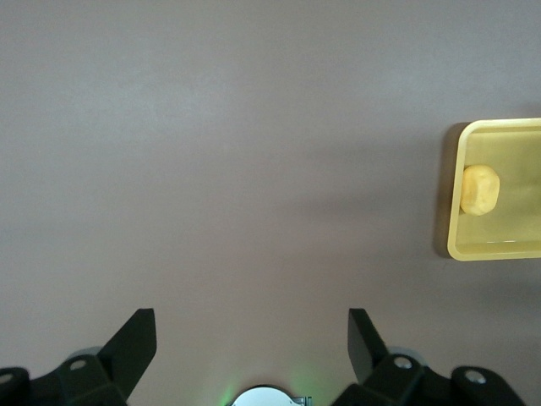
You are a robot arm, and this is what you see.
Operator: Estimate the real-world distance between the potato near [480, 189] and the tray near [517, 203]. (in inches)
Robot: I get 4.5 inches.
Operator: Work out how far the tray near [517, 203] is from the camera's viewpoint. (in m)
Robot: 0.618 metres, roughly.
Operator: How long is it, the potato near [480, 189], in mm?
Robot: It's 92 millimetres long.
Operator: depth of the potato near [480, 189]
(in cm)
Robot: About 57.2 centimetres from the camera.
